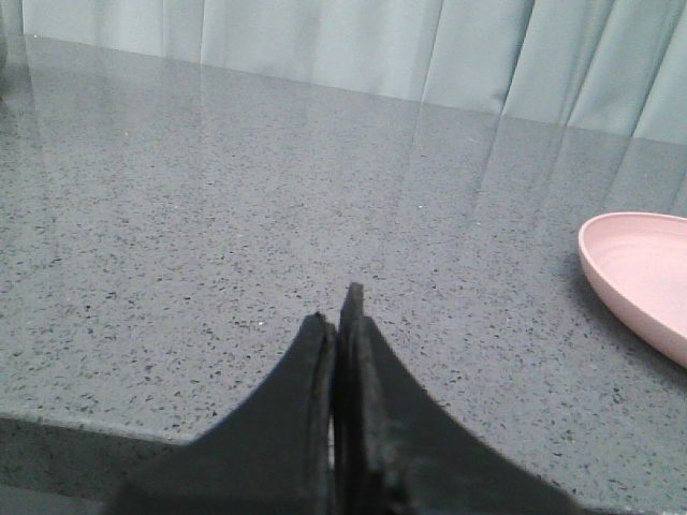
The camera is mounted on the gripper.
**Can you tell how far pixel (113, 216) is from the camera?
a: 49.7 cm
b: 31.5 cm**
b

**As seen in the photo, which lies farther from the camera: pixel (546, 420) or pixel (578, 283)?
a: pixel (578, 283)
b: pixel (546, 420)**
a

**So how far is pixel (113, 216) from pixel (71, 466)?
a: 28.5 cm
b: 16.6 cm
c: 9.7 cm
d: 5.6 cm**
b

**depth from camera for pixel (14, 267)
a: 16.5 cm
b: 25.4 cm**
b

